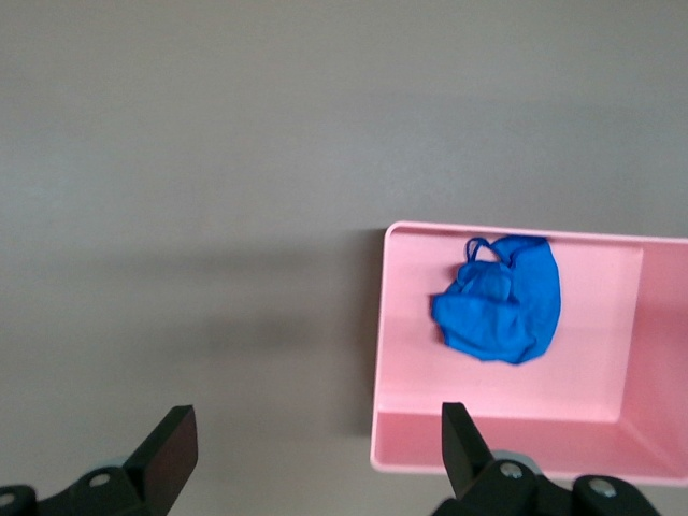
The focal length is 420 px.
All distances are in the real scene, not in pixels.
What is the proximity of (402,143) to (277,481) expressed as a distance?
0.43 meters

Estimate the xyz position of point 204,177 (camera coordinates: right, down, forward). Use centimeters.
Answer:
(-15.9, -9.2, 46.6)

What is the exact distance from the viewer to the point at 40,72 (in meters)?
0.45

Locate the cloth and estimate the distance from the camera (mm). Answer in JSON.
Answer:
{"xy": [501, 302], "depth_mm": 439}

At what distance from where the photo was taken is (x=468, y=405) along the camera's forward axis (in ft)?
1.65

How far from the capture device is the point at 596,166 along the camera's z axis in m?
0.47

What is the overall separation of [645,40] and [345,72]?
32.9 cm

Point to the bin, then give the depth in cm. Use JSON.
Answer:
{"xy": [603, 431], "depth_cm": 48.7}

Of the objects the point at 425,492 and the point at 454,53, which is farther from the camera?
the point at 425,492

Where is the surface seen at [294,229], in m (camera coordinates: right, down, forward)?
(-0.060, -0.034, 0.475)

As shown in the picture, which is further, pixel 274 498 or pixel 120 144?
pixel 274 498

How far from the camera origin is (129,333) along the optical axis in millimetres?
488

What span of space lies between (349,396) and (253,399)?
11.7 cm

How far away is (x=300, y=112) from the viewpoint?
0.46m

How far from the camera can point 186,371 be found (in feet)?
1.62

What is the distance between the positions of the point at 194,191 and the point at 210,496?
37.6 cm

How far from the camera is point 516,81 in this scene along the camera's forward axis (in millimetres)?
455

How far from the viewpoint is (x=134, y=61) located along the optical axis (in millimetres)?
450
